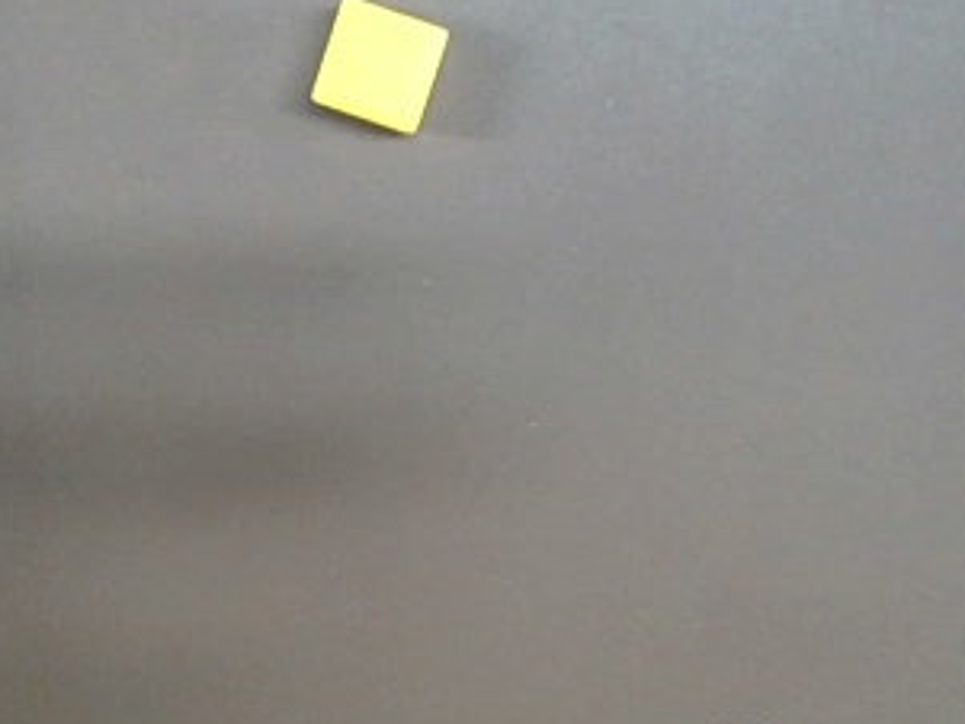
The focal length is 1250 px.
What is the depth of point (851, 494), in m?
0.635
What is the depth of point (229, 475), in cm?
64.5
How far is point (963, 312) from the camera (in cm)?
61.6
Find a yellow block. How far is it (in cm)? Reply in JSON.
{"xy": [383, 56], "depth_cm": 57.5}
